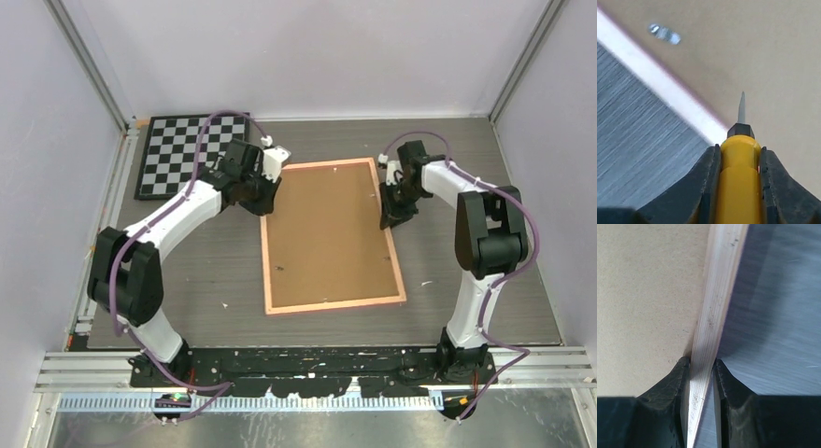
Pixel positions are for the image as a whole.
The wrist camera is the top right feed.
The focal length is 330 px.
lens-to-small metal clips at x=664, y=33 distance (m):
0.24
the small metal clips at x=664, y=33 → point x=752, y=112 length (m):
0.08
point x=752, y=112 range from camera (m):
0.25
